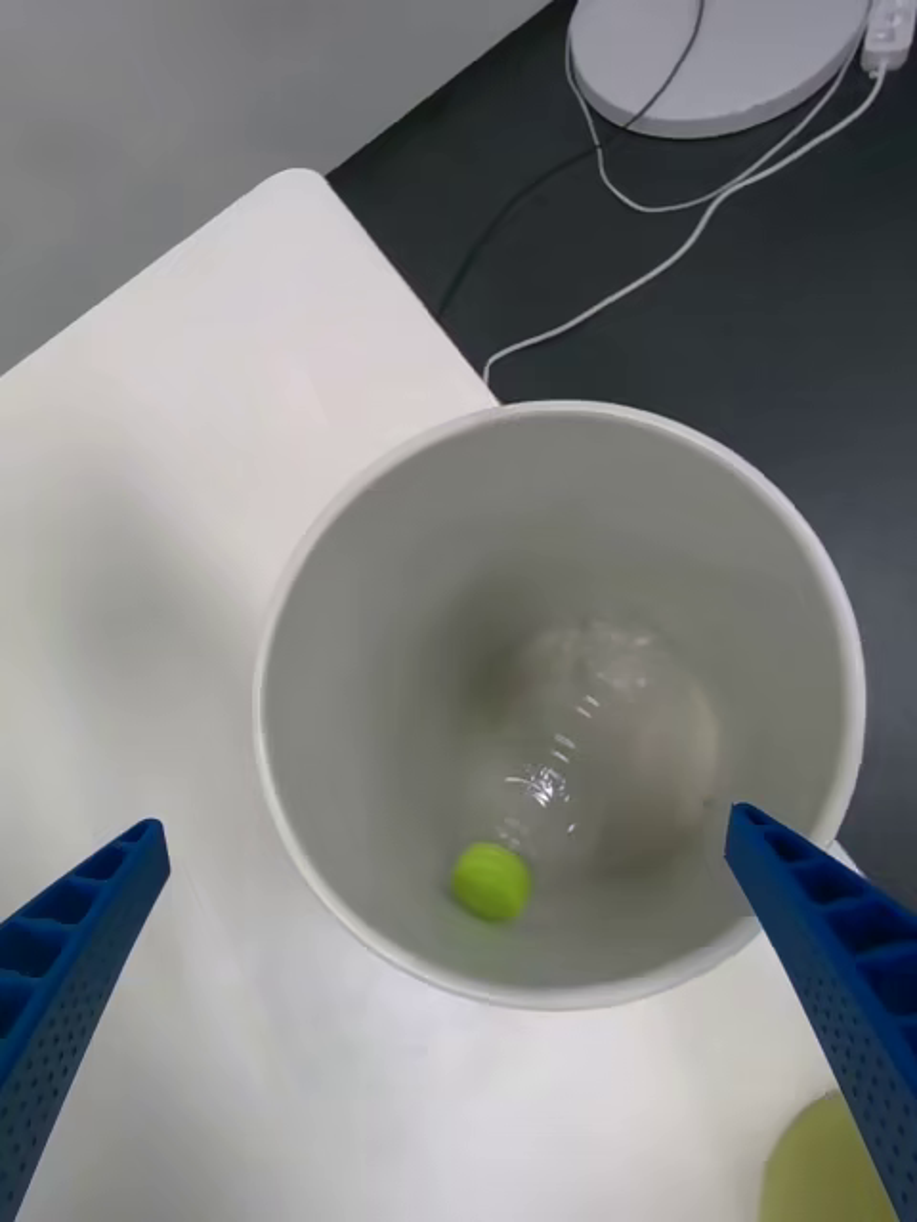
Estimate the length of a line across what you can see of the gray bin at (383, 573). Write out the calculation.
True size ~ 20.5 cm
Opposite edges: (365, 940), (753, 467)
Size in the image = sqrt((753 - 365)**2 + (940 - 467)**2) = 612 px
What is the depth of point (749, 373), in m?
1.32
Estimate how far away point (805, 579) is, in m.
0.25
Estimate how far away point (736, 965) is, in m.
0.42
